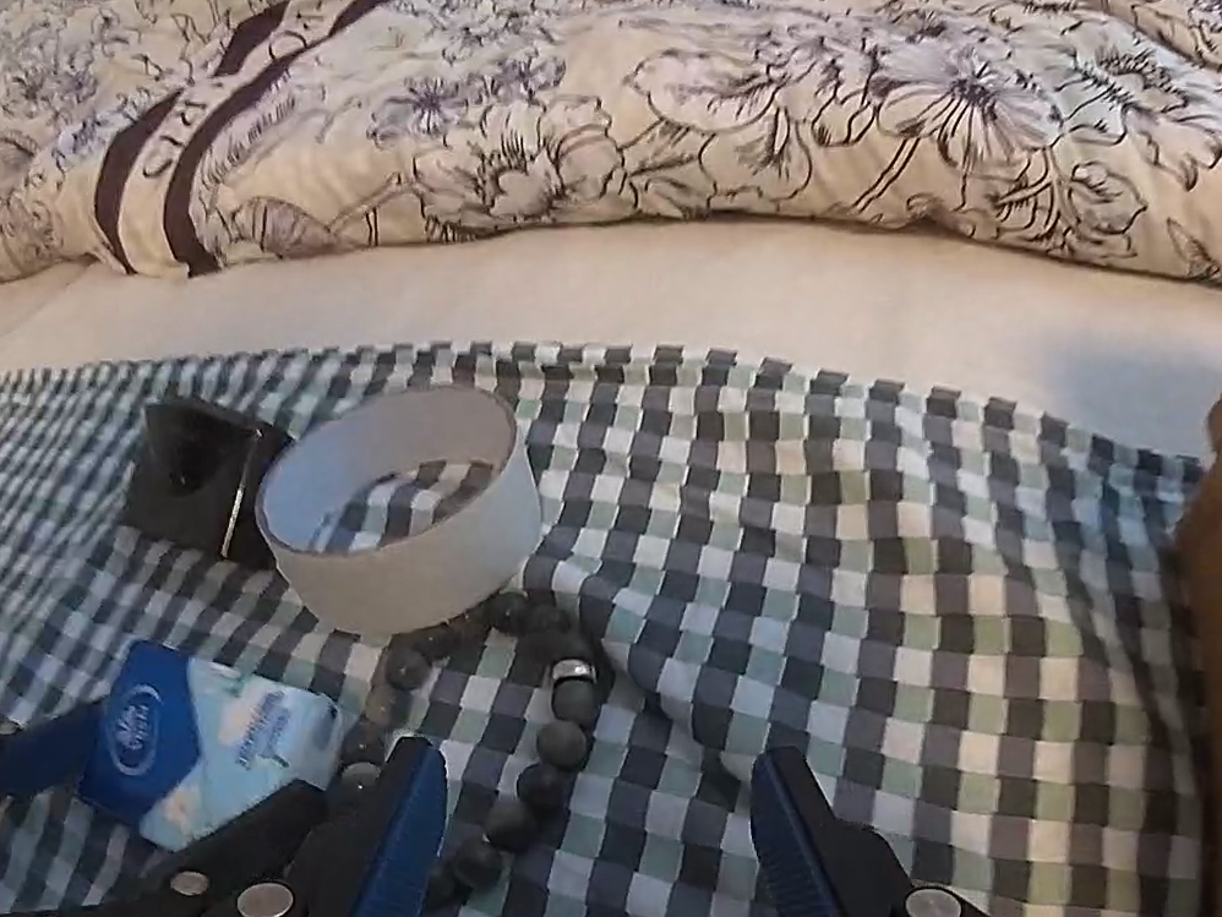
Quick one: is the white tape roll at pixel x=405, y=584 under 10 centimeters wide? yes
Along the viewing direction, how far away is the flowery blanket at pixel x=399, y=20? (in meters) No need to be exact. 0.46
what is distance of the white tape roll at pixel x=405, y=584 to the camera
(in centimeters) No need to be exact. 19
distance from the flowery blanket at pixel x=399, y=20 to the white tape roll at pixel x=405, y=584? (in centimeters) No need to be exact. 52
